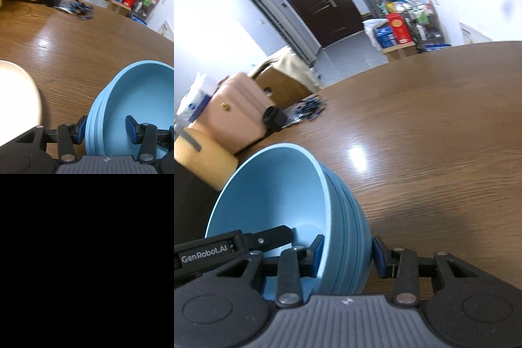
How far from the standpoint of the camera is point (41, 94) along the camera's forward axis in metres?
0.264

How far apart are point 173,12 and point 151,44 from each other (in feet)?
3.584

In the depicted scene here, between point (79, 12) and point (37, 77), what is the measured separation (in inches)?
11.64

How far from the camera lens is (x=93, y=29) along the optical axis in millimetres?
413

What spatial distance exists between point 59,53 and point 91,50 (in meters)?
0.089

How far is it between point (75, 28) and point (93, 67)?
0.153 metres

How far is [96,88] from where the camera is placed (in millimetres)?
306

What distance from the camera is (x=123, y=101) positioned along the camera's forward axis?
0.536ft

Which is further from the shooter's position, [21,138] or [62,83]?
[62,83]

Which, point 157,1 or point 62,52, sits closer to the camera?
point 62,52

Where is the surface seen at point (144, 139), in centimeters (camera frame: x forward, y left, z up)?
(7.5, -3.5, -3.3)

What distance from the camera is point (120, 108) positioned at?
0.162 meters

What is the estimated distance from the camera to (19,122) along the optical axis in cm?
22.0

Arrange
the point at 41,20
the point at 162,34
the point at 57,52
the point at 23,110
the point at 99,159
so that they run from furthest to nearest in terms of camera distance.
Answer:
the point at 162,34 → the point at 41,20 → the point at 57,52 → the point at 23,110 → the point at 99,159

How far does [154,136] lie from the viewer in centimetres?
7.6

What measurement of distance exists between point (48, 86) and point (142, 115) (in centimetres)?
19.3

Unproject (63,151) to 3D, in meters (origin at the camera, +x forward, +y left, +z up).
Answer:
(0.067, 0.014, -0.035)

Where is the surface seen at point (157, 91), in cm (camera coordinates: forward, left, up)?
(16.9, -9.8, -0.7)

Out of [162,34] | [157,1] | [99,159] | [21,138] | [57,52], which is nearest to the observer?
[99,159]

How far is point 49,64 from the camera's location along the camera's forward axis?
30.3cm

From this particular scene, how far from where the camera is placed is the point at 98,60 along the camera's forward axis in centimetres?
35.0

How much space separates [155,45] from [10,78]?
529mm

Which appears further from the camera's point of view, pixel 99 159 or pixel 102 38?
pixel 102 38
